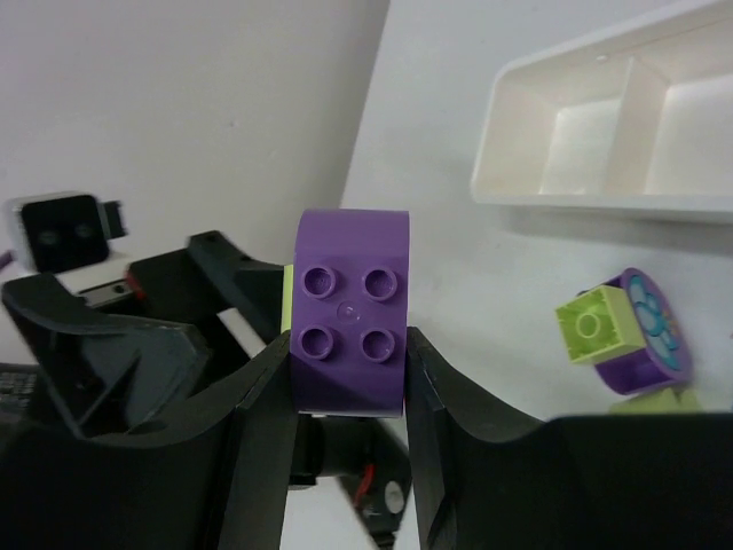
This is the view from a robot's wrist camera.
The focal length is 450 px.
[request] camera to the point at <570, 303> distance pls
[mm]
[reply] 237 mm.
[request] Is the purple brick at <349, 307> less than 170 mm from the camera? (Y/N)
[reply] Y.
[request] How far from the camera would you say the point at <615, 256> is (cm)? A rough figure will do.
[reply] 28 cm.
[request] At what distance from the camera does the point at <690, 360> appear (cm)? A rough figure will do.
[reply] 23 cm.
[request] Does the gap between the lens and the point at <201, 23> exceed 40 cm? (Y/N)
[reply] Y.
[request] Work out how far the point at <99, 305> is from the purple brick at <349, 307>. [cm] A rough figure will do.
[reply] 18 cm.
